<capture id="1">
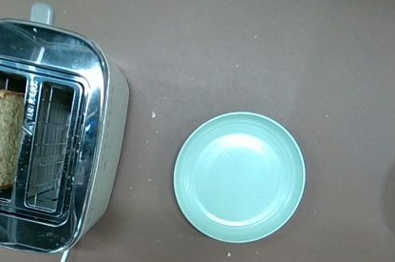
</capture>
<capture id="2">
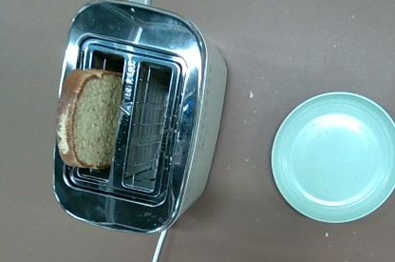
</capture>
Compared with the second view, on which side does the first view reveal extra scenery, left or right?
right
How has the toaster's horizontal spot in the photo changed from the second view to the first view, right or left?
left
